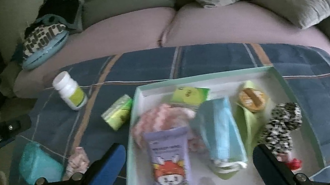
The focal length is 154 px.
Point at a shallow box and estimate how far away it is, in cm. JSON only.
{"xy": [307, 122], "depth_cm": 19.7}
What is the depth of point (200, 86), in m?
0.308
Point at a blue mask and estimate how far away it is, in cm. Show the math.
Position in the image: (220, 135)
Edges: (202, 142), (238, 130)
Span in pixels = sqrt((238 - 202)**2 + (142 - 130)**2) = 38 px
Actual span ~ 4.8 cm
Distance from the camera = focal length * actual span / span in pixels = 154 * 4.8 / 38 = 19.5 cm
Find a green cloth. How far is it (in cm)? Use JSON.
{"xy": [251, 125], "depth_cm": 21.6}
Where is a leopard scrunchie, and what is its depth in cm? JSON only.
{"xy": [282, 122], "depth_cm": 19.9}
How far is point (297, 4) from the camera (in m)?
0.401
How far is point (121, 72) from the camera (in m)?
0.381
